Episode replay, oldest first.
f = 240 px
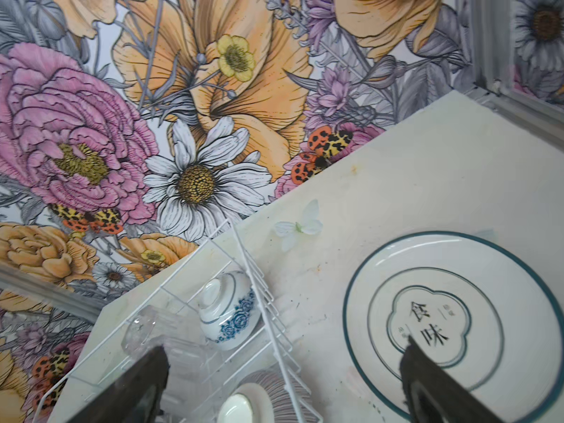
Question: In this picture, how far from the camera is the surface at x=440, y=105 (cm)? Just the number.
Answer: 41.9

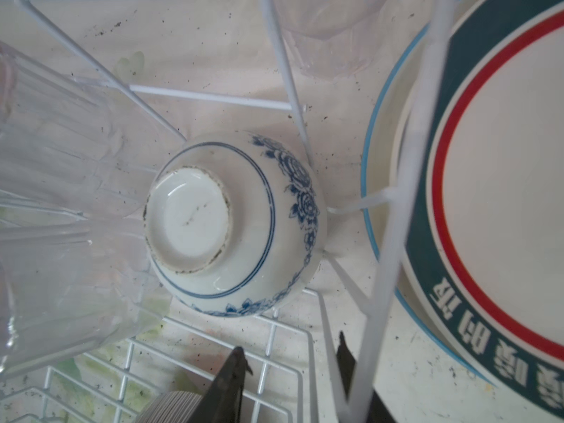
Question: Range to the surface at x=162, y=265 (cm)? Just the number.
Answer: 11.3

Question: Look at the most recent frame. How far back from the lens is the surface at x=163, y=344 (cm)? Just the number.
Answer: 20.7

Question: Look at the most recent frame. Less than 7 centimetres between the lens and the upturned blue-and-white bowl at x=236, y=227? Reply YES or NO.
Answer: NO

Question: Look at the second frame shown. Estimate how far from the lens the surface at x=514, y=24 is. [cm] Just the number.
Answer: 11.2

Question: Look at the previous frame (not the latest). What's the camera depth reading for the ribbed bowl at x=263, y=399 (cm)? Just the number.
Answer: 21.7

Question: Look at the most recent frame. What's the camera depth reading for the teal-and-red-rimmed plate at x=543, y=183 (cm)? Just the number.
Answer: 11.5

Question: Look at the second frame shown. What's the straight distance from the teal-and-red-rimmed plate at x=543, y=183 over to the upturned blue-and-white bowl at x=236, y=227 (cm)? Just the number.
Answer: 15.2

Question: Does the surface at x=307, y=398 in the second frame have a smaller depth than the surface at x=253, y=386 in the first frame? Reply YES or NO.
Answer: YES

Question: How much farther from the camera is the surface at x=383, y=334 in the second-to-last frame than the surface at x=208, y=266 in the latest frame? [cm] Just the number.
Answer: 15.3

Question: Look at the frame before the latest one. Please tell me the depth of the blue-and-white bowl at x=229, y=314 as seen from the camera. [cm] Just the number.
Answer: 32.3

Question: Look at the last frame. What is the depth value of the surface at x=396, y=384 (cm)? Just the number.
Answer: 15.2

